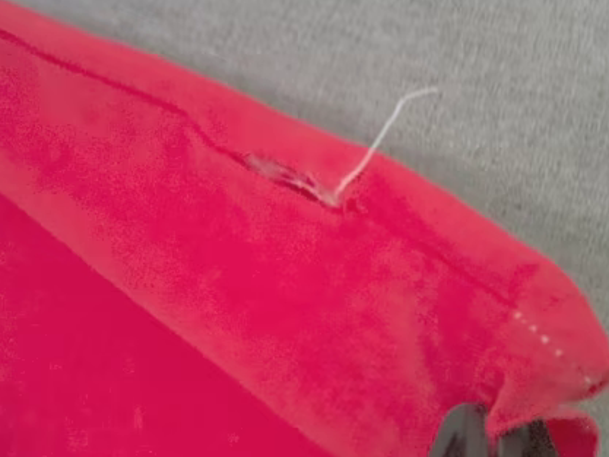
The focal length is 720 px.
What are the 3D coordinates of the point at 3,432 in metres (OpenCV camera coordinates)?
(-0.068, 0.048, 0.183)

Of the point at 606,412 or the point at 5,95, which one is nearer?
the point at 606,412

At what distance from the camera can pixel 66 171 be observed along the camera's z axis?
20.0cm

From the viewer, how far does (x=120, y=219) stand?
0.629 ft

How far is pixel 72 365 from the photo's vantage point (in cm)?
18.6

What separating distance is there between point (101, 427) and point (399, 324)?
2.89 inches

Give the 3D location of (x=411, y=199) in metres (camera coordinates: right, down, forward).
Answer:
(0.024, -0.007, 0.164)

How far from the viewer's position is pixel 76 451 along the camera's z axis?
0.178 m

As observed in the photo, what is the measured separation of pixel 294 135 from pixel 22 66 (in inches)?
3.02

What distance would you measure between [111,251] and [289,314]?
0.160 ft

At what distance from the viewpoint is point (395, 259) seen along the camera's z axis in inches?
6.55

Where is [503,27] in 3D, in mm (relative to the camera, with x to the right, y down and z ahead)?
(56, -58, 205)

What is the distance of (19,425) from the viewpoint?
7.20 inches

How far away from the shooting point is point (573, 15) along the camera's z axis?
0.665ft

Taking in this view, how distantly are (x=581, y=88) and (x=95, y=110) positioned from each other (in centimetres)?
12.7

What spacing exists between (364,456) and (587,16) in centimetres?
13.9

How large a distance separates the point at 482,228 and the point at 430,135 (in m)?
0.045

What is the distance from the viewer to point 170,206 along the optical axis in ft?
0.617

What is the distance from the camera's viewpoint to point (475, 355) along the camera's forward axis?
152 mm
